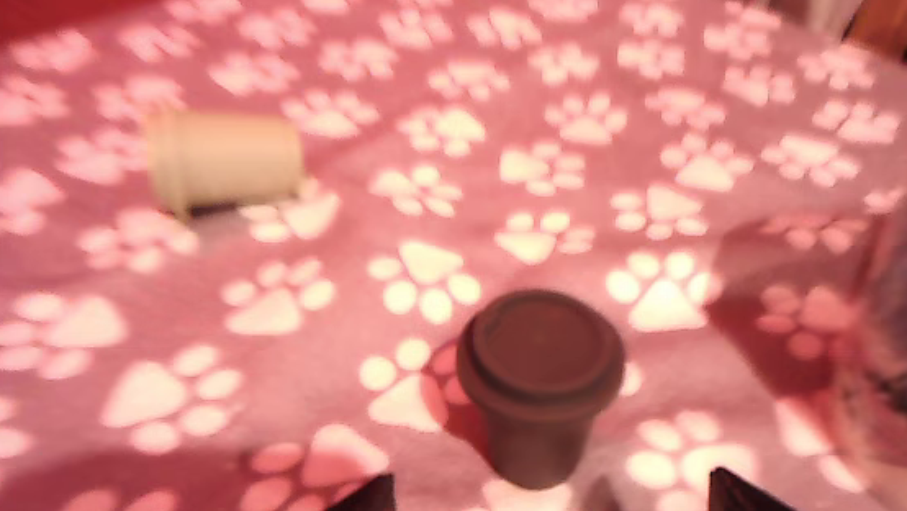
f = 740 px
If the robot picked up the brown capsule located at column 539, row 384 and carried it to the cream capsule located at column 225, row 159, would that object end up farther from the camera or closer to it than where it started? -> farther
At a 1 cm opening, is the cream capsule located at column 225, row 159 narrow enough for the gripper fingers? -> no
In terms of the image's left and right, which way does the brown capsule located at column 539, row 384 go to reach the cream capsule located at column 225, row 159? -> left
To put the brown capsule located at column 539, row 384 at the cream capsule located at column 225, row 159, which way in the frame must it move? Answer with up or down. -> up
